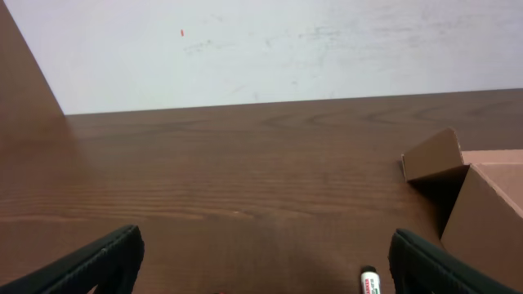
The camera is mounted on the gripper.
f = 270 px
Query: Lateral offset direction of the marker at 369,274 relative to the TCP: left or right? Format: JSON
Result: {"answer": "right"}
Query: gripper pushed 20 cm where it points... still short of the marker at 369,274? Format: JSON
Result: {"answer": false}
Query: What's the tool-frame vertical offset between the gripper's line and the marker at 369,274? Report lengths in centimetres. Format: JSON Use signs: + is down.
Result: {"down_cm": 13.7}
